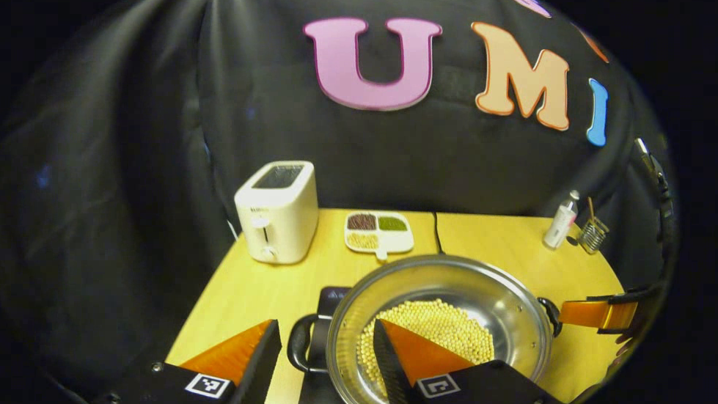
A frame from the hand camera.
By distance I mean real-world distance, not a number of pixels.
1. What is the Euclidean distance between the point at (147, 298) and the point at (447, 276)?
26.3 in
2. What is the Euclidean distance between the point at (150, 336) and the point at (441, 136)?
38.0 in
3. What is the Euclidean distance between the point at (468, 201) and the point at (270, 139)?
22.6 in
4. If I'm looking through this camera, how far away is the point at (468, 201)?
24.8 in
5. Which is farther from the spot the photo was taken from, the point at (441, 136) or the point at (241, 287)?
the point at (441, 136)
